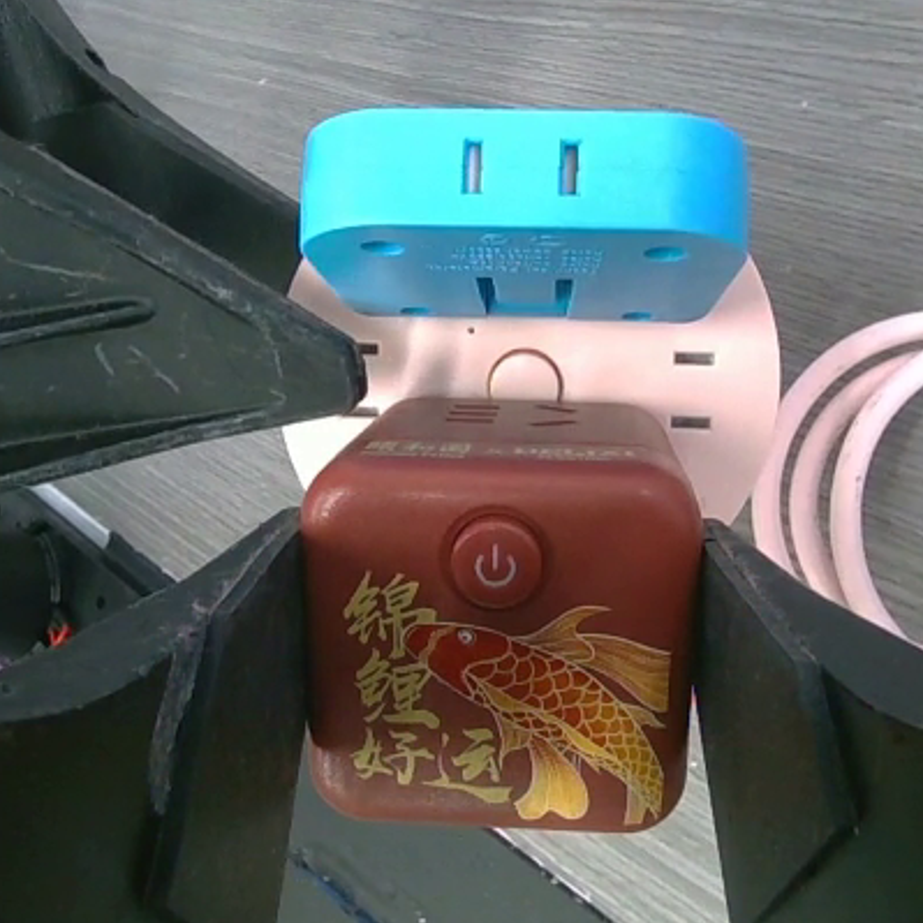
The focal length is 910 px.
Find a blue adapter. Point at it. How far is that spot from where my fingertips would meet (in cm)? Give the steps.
Where the fingertips would meet: pixel (506, 541), depth ≈ 14.9 cm
Blue adapter: pixel (436, 211), depth ≈ 11.7 cm
Ahead = object depth − fingertip depth = 11.7 − 14.9 = -3.2 cm
Right of the fingertips ≈ -0.9 cm
Down from the fingertips ≈ -4.6 cm
Straight-line distance = √(ahead² + right² + down²) = √((-3.2)² + (-0.9)² + (-4.6)²) = 5.7 cm
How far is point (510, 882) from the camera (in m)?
0.296
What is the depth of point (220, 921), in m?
0.098
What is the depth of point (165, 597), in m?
0.104
